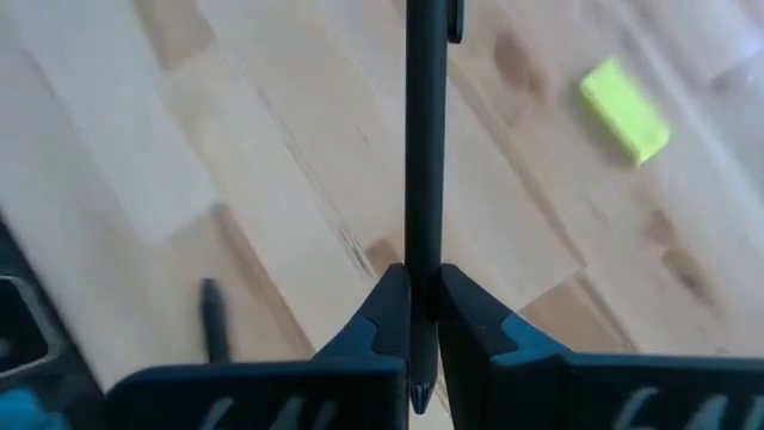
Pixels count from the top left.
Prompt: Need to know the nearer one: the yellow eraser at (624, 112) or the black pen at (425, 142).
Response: The black pen

